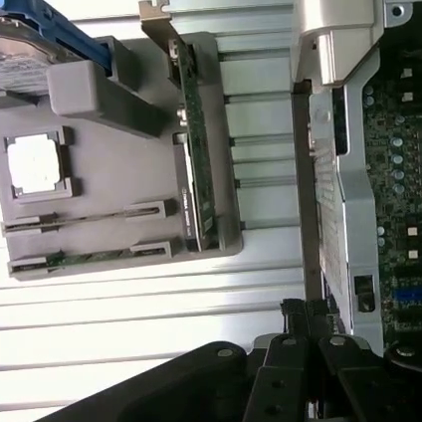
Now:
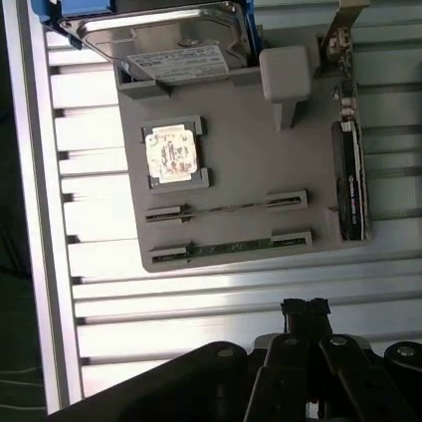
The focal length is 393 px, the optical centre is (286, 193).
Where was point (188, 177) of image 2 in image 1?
[51, 187]
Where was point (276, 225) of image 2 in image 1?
[139, 235]
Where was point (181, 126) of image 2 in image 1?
[44, 136]
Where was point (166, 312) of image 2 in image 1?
[39, 320]
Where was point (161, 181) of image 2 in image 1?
[25, 191]
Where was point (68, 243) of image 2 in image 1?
out of view
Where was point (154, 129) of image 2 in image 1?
[17, 139]
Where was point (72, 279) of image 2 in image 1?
out of view
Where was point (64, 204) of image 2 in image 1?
out of view
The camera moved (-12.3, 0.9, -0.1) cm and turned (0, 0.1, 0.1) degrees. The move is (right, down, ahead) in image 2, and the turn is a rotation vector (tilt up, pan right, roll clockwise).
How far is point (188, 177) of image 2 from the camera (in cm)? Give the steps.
In image 1: (51, 187)
Lens distortion: small
With the camera's turn undone = (51, 187) rotated by (0, -0.1, -0.1) degrees = (50, 187)
Shift in x = 50 - 188 = -138 px
Pixels from centre = 50 - 286 = -236 px
Depth = (focal length * move right - pixels from centre * move ahead) / shift = (393 * (-12.3) - (-236) * (-0.1)) / (-138) = (-4833.9 - 23.6) / (-138) = -4857.5 / (-138) = 35.2 cm
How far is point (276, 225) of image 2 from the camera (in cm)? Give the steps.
In image 1: (139, 235)
Lens distortion: small
With the camera's turn undone = (139, 235) rotated by (0, -0.1, -0.1) degrees = (138, 235)
Shift in x = 138 - 276 = -138 px
Pixels from centre = 138 - 286 = -148 px
Depth = (focal length * move right - pixels from centre * move ahead) / shift = (393 * (-12.3) - (-148) * (-0.1)) / (-138) = (-4833.9 - 14.8) / (-138) = -4848.7 / (-138) = 35.1 cm
